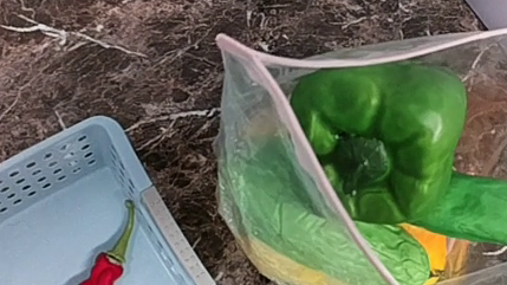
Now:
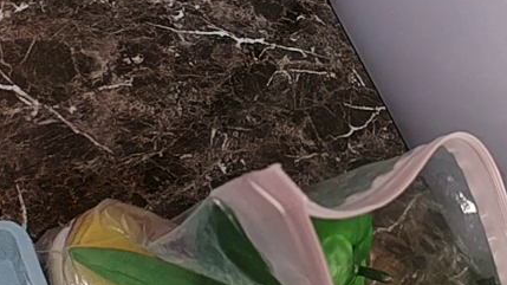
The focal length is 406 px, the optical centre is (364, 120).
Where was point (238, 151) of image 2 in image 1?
[278, 28]
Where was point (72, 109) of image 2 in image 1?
[99, 27]
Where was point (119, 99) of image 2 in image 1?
[145, 6]
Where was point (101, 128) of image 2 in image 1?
[130, 36]
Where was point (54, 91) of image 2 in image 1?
[79, 17]
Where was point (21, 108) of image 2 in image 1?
[49, 41]
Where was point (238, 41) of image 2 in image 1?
out of view
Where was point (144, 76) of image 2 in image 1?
out of view
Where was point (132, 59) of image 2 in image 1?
out of view
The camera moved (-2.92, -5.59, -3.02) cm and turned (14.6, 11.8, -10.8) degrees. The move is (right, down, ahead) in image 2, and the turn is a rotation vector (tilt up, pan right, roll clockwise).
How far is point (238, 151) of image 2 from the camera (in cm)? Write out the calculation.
Same point in image 1: (278, 28)
Lens distortion: too large to triangulate
Depth by eye ≈ 47.3 cm
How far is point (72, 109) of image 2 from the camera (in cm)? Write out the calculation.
Same point in image 1: (99, 27)
Lens distortion: too large to triangulate
Depth by eye ≈ 33.5 cm
